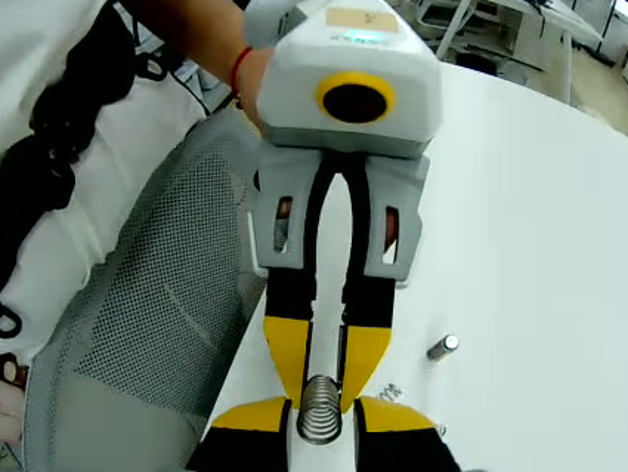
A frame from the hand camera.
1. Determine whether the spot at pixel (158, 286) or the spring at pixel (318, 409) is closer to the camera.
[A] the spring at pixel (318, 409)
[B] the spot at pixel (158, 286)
A
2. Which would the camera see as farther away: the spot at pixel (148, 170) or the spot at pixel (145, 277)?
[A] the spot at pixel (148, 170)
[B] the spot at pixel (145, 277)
B
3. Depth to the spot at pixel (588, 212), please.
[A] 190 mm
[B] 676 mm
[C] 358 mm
C
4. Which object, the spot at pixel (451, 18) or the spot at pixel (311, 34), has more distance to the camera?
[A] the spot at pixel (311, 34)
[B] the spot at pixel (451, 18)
B
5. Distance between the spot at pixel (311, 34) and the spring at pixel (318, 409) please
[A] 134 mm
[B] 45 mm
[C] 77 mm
A
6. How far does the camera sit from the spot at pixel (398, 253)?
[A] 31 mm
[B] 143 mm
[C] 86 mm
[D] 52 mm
B
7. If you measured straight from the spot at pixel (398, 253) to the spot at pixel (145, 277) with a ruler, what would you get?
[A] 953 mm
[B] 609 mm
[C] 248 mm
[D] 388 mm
C
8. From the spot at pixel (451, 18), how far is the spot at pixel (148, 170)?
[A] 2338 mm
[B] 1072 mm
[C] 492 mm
A
